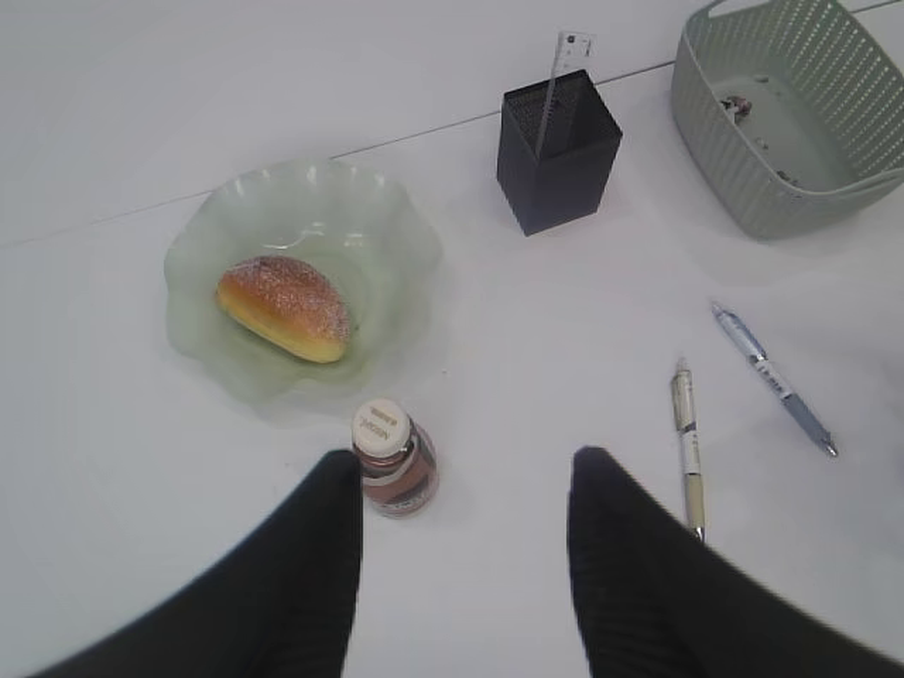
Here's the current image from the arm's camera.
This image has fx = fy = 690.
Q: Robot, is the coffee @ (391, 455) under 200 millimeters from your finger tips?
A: No.
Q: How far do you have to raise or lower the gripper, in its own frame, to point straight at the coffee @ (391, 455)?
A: 141 millimeters down.
